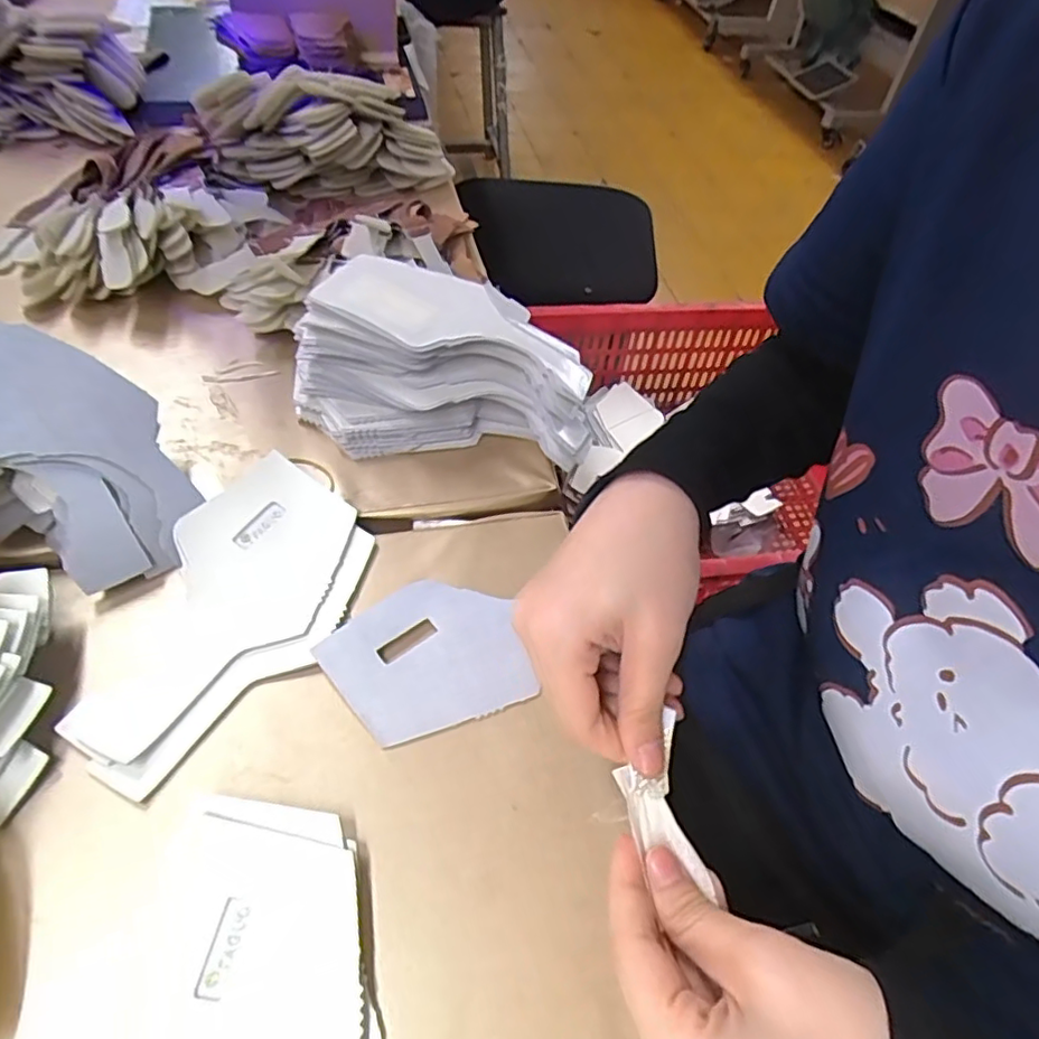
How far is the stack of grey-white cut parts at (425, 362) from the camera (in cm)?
45.3
